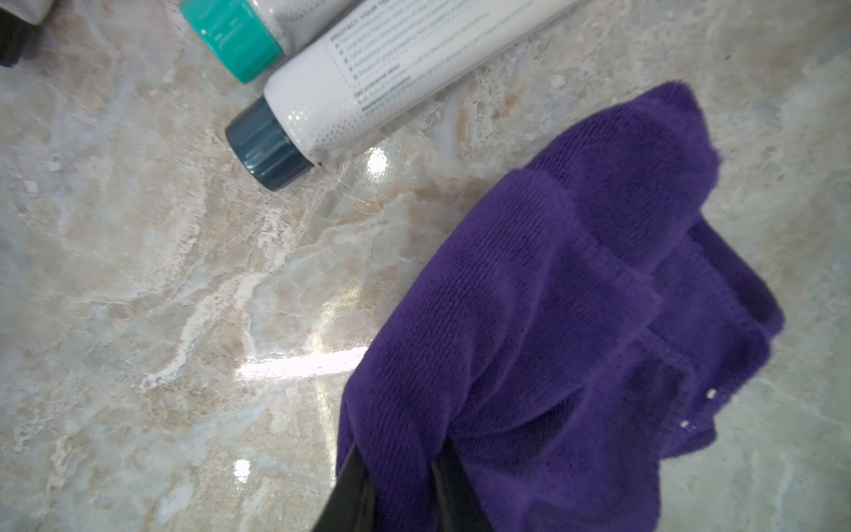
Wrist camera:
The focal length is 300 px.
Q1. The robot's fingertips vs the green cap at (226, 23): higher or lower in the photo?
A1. Lower.

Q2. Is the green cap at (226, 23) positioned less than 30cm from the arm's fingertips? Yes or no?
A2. Yes.

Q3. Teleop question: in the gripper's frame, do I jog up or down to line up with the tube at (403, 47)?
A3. Up.

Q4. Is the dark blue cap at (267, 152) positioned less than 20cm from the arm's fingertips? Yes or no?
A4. Yes.

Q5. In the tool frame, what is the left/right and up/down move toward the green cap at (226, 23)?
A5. Left by 6.1cm and up by 11.1cm.

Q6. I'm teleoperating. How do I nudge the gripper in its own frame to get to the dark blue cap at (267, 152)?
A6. Left by 5.2cm, up by 7.4cm and forward by 4.8cm.

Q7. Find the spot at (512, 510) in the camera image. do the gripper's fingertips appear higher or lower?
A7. Higher.

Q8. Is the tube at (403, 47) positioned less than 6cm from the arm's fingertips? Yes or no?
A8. No.

